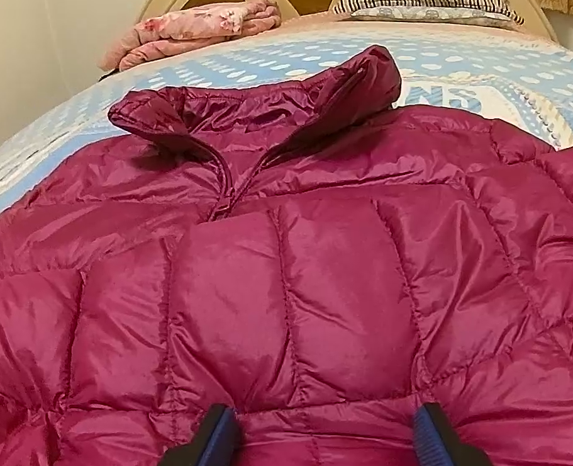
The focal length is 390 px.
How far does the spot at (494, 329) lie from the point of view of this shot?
11.4 centimeters.

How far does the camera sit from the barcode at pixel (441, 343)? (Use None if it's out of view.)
None

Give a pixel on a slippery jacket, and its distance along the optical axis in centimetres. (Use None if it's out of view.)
(294, 320), 12.8 centimeters

